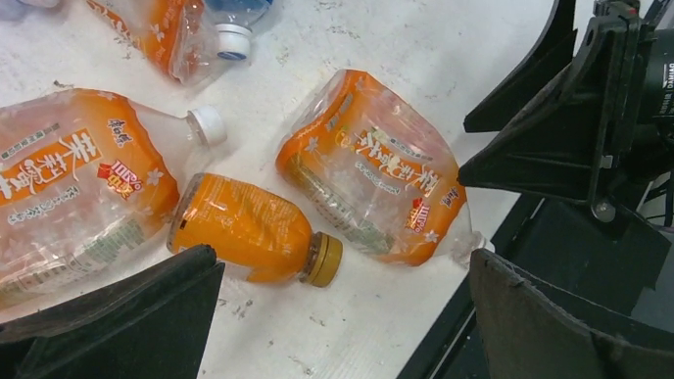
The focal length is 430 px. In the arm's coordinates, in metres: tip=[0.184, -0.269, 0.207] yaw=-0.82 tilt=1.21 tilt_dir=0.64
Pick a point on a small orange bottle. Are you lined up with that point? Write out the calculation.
Small orange bottle: pixel (232, 216)
Where the gripper would land if it went straight down: (282, 302)
Error right in the picture ≈ -0.042 m
Error up in the picture ≈ 0.049 m
Picture right, in the arm's axes = (cos(yaw), sin(yaw)) = (cos(-0.82), sin(-0.82)) = (0.682, -0.731)
Picture up, in the arm's axes = (-sin(yaw), cos(yaw)) = (0.731, 0.682)
Move = error right × picture right + error up × picture up = -0.042 × (0.682, -0.731) + 0.049 × (0.731, 0.682) = (0.007, 0.064) m
New position = tip + move = (0.184, -0.269) + (0.007, 0.064) = (0.191, -0.205) m
Length of the move = √(0.007² + 0.064²) = 0.064 m
Lined up (within 0.02 m)? 0.064 ≥ 0.02, so no
